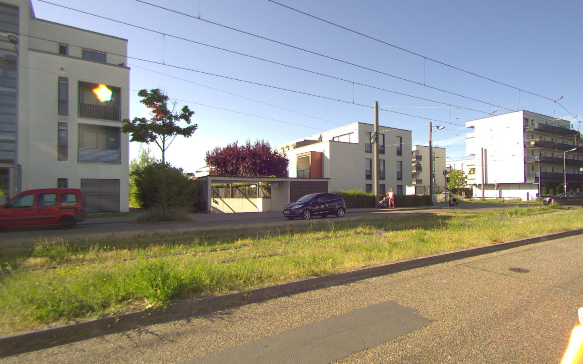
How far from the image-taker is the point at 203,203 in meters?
22.8

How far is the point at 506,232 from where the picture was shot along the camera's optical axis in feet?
28.6

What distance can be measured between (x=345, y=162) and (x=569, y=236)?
82.6 feet

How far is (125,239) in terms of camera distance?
28.1ft

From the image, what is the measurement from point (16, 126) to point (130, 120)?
8877 mm

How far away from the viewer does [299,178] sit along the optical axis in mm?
26322

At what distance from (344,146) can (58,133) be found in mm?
24858

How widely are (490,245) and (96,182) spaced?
2244 centimetres

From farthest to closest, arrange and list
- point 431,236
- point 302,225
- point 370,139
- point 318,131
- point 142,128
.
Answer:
point 318,131 → point 370,139 → point 142,128 → point 302,225 → point 431,236

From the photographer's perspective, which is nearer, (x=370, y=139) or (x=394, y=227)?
(x=394, y=227)

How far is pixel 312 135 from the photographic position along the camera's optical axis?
139ft

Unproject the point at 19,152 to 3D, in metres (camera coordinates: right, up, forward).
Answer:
(-16.21, 1.70, 18.65)

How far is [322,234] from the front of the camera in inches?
395

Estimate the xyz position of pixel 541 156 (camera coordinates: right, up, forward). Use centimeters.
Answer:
(4765, 463, 6034)

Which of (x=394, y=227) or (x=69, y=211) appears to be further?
(x=69, y=211)

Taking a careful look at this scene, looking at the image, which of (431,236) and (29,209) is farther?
(29,209)

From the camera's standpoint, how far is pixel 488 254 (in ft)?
21.9

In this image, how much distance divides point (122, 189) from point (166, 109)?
29.8 feet

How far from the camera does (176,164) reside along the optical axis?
2865 centimetres

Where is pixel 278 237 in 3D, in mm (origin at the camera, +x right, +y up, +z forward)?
(-398, -1650, 9670)

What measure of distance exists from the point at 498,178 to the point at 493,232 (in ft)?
215

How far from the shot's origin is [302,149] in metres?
33.9

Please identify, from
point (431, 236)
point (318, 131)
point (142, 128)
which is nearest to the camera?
point (431, 236)
